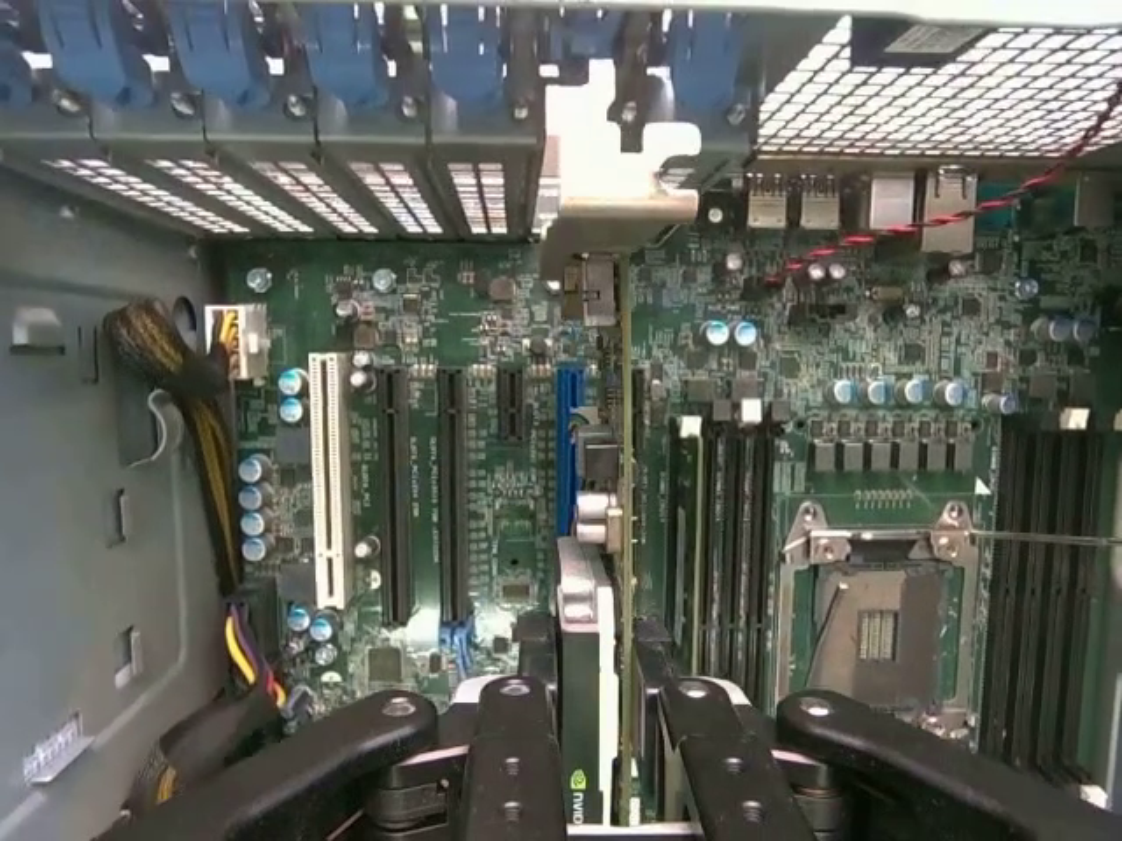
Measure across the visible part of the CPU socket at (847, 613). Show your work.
Physical size ≈ 7.7 cm
Edges: (777, 610), (973, 620)
Size in the image = sqrt((973 - 777)^2 + (620 - 610)^2) = 196 px
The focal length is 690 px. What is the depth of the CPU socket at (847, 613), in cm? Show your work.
Depth = focal length * physical size / size in the image = 690 * 7.7 / 196 = 27.1 cm
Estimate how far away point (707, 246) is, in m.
0.241
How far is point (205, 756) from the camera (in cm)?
18.1
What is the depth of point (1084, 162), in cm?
20.9
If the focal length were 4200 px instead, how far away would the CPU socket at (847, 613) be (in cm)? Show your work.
Depth = focal length * physical size / size in the image = 4200 * 7.7 / 196 = 165.0 cm
